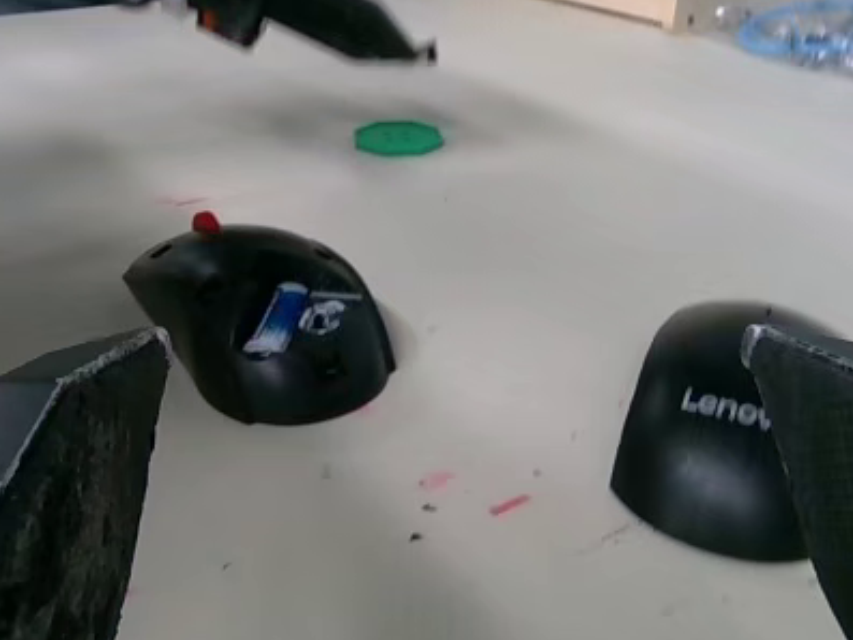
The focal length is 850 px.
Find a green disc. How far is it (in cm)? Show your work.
Location: (385, 136)
Edge pixels: (355, 138), (441, 138)
Size in the image = 441 - 355 = 86 px
Actual size ≈ 4.4 cm
Depth = focal length × actual size / size in the image = 850 × 4.4 / 86 = 43.5 cm
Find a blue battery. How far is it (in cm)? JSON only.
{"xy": [288, 301], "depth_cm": 24.9}
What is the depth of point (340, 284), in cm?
25.8
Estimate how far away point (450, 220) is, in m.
0.354
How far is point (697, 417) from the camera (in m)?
0.203
